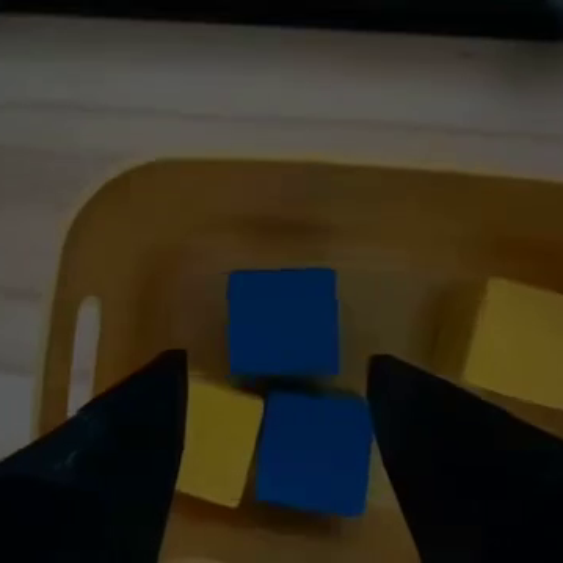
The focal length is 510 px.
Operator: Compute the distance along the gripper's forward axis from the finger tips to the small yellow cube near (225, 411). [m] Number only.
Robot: 0.023
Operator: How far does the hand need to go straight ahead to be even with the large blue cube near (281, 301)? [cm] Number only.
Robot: 3.6
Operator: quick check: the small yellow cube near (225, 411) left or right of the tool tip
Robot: left
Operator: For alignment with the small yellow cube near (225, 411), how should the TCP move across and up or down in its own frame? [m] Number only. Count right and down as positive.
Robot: (-0.013, 0.027)
